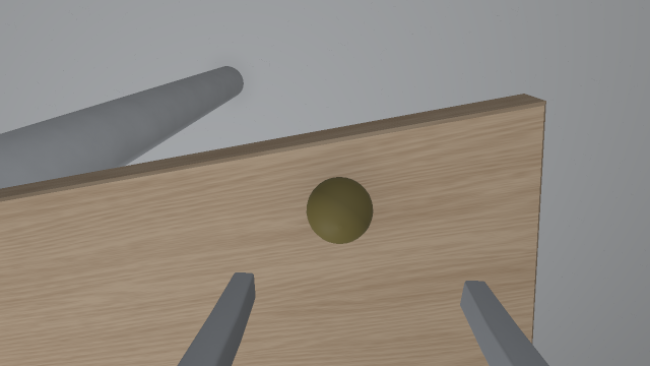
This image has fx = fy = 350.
- nearer of the ball at pixel (339, 209) and point (258, 290): The ball at pixel (339, 209)
- nearer of point (319, 281) and point (595, 317): Point (319, 281)
- nearer of point (121, 224) and point (322, 338): Point (121, 224)
